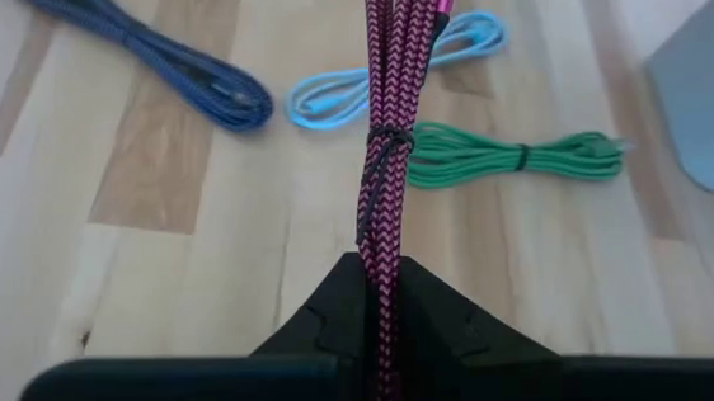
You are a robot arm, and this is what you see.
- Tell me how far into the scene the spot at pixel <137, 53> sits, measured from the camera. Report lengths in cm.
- 22.4 cm
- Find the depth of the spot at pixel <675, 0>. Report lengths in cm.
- 38.5 cm
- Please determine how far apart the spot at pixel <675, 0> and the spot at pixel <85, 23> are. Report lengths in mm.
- 470 mm
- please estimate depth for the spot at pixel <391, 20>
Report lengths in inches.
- 4.2 in
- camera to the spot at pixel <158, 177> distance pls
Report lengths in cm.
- 20.3 cm
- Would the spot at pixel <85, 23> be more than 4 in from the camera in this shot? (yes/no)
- Yes
